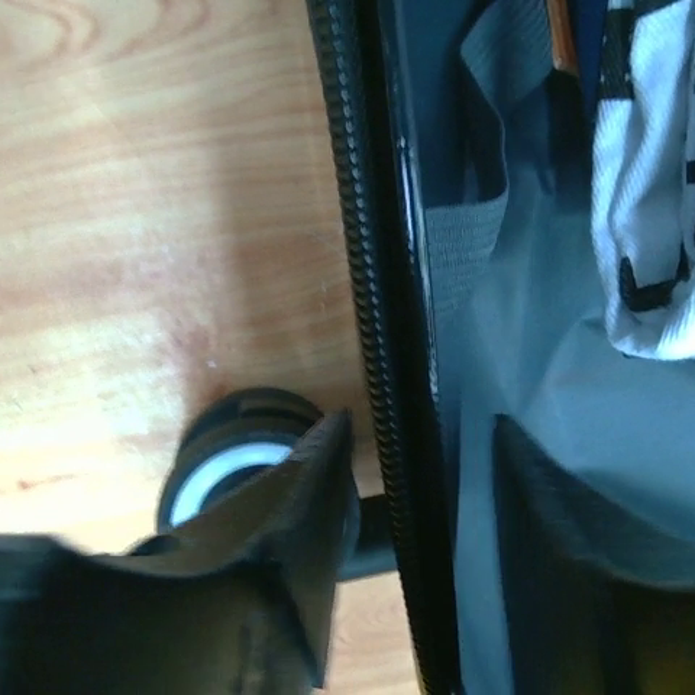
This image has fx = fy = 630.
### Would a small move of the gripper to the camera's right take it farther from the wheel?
yes

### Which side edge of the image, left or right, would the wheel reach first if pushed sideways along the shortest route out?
left

